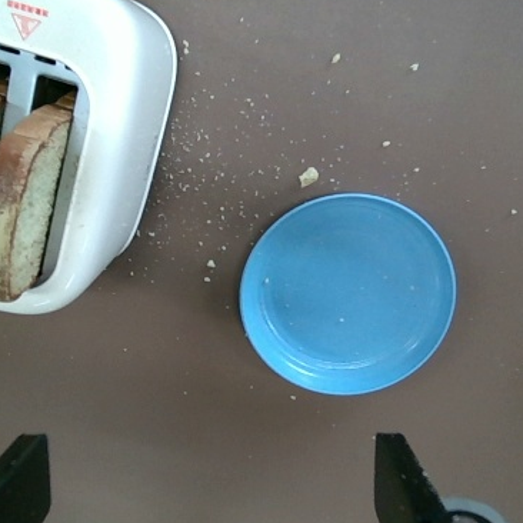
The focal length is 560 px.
lateral gap from the gripper to the blue plate @ (347, 280) (mm; use signs: + is left) ... -103
the toaster @ (39, 26) sideways distance from gripper (mm; positive means left) ... +111
gripper advance to level with the toaster @ (39, 26) (mm) ... 169
lens-to-blue plate @ (347, 280) distance (mm) ... 525
